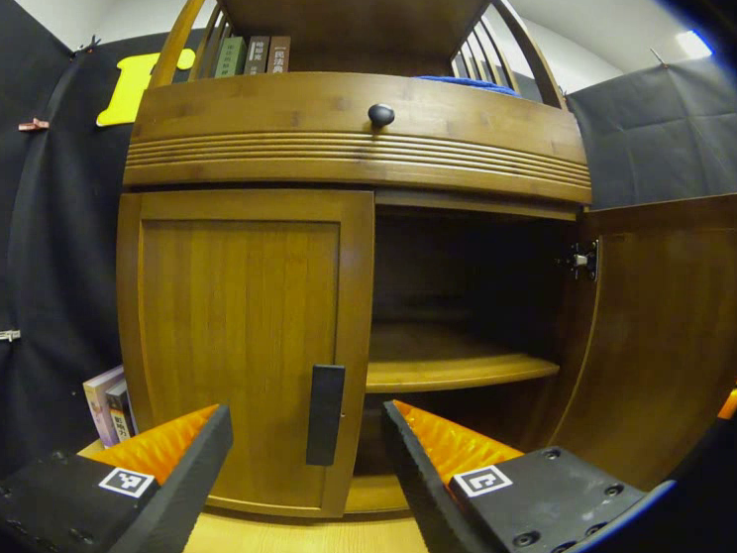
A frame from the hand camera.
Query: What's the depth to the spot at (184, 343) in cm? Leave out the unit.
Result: 28.1
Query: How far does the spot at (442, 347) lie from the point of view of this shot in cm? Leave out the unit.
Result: 46.1
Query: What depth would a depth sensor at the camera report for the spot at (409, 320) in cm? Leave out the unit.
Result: 62.3
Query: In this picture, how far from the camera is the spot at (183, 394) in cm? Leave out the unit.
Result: 28.5
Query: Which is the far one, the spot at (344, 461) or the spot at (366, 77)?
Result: spot at (344, 461)
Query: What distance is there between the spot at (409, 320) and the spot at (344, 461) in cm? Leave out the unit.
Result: 35.5
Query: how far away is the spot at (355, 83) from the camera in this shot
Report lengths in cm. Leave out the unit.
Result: 27.1
